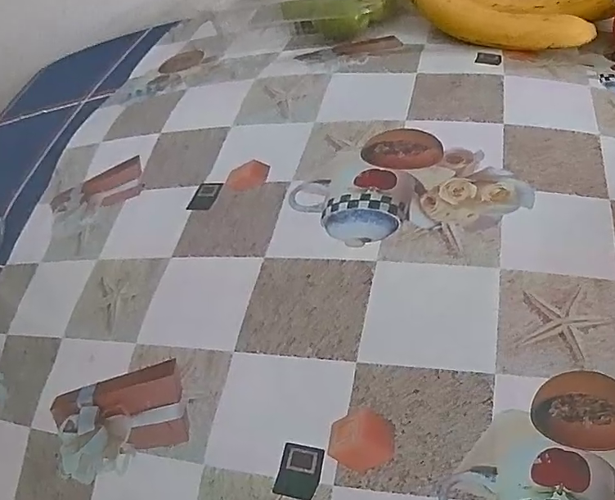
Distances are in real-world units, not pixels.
What's the distance between point [501, 405] and point [446, 348]? Roughly is fine.
4 cm
What's the distance between point [83, 172] and point [525, 83]? Roughly is fine.
37 cm
What's the distance between point [246, 393] and point [51, 331]? Roughly is fine.
16 cm
Please tell me the depth of point [51, 331] as seen from the camera. Roughly is fine.
31 cm
